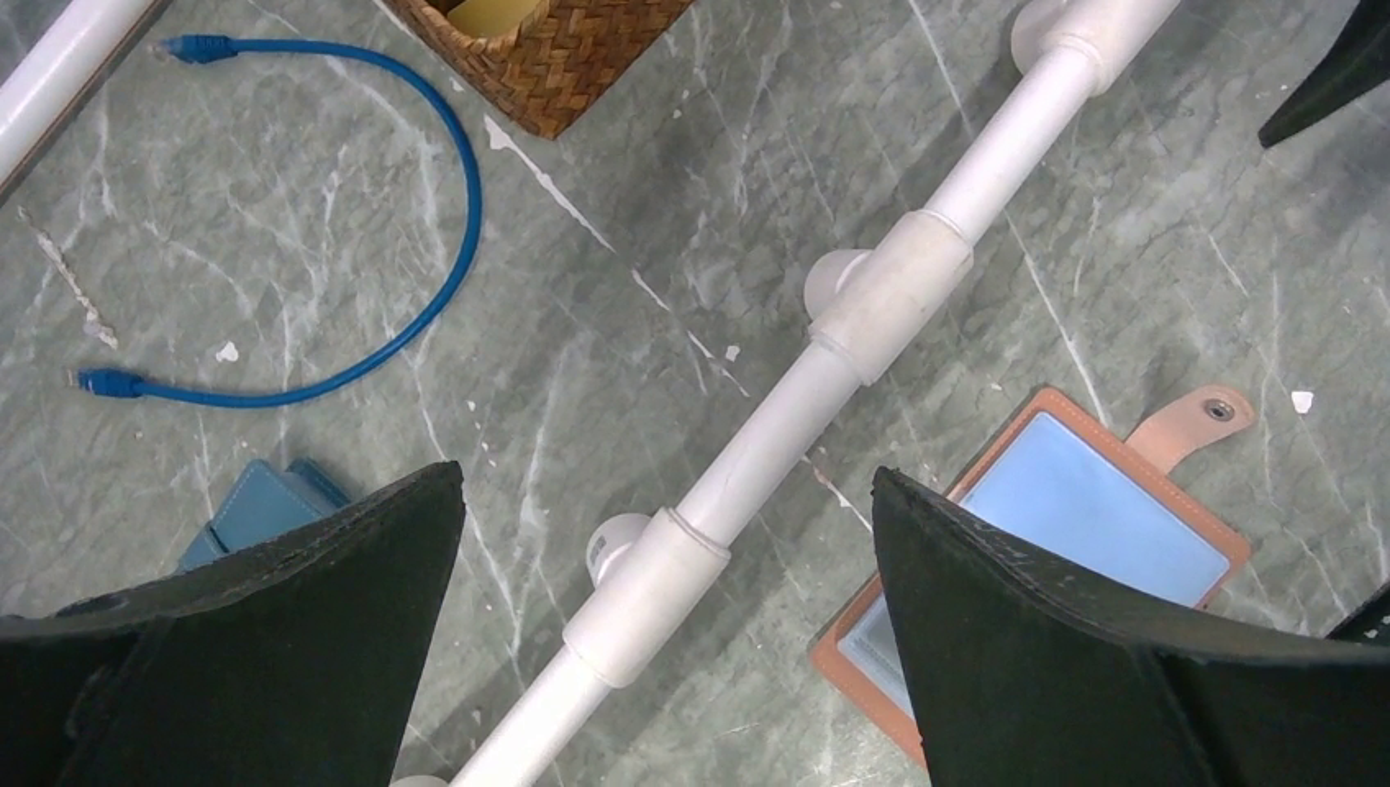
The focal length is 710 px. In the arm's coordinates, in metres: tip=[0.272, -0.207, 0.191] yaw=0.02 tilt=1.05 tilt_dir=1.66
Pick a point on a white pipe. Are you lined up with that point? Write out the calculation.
White pipe: pixel (59, 50)
Where the gripper would land if it went straight down: (712, 495)
Error right in the image ≈ -0.344 m
Error up in the image ≈ 0.227 m
Image right, in the arm's axes = (cos(yaw), sin(yaw)) = (cos(0.02), sin(0.02)) = (1.000, 0.020)
Image up, in the arm's axes = (-sin(yaw), cos(yaw)) = (-0.020, 1.000)
Move = error right × image right + error up × image up = -0.344 × (1.000, 0.020) + 0.227 × (-0.020, 1.000) = (-0.349, 0.220) m
Goal = tip + move = (0.272, -0.207) + (-0.349, 0.220) = (-0.077, 0.013) m
Distance to move = √((-0.349)² + 0.220²) = 0.413 m
Lined up (within 0.02 m)? 0.413 ≥ 0.02, so no
